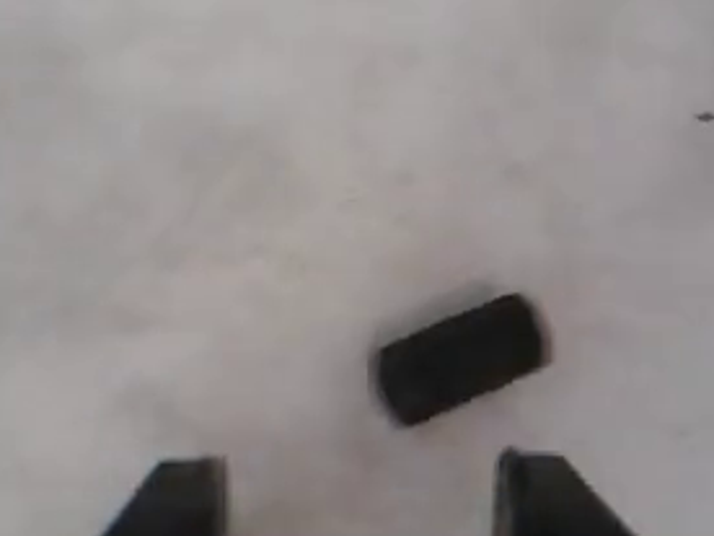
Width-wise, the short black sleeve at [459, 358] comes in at 0.02 m.
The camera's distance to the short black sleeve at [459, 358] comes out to 0.27 m.
